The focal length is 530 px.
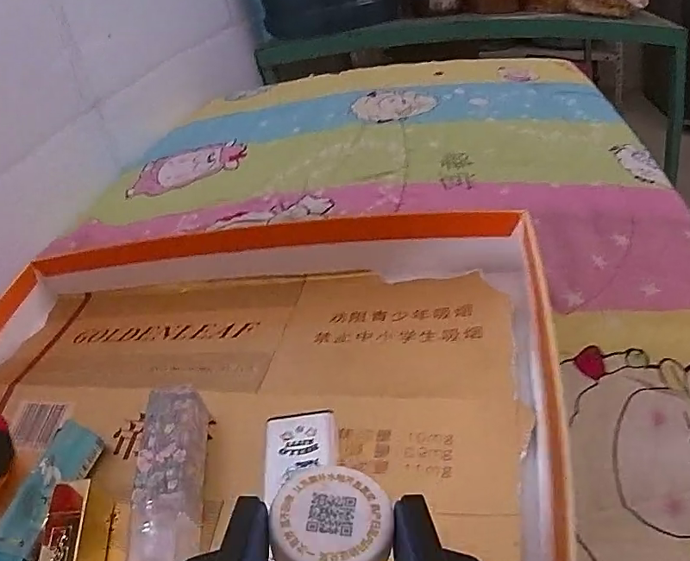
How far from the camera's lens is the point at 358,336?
0.232 metres

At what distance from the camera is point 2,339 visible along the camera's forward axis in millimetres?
274

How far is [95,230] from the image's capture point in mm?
404

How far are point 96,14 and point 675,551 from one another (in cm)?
67.1

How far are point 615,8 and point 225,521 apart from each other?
1033 mm

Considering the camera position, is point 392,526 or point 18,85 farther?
point 18,85

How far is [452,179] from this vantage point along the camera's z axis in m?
0.349

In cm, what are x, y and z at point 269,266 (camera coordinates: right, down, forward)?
(-4.0, -0.8, 27.8)

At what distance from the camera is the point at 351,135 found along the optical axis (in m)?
0.449

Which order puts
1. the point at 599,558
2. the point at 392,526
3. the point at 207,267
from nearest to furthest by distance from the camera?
1. the point at 392,526
2. the point at 599,558
3. the point at 207,267

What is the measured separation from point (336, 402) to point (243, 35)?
892mm

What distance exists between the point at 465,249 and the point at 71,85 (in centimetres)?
45.1

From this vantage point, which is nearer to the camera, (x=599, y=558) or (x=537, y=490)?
(x=599, y=558)

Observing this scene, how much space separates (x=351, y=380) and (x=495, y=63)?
21.35 inches

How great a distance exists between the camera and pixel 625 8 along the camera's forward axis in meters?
0.797

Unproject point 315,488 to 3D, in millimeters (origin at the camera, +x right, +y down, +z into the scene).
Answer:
(-7, 49, 118)

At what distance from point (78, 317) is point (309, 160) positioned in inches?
8.49

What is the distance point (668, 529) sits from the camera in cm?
13.4

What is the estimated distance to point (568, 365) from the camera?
20.1cm

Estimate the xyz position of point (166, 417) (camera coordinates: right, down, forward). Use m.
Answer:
(-0.066, 0.049, 0.182)

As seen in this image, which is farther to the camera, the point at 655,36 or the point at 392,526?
the point at 655,36

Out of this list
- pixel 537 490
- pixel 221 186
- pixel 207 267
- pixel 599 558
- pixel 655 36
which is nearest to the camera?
pixel 599 558

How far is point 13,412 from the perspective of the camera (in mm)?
228
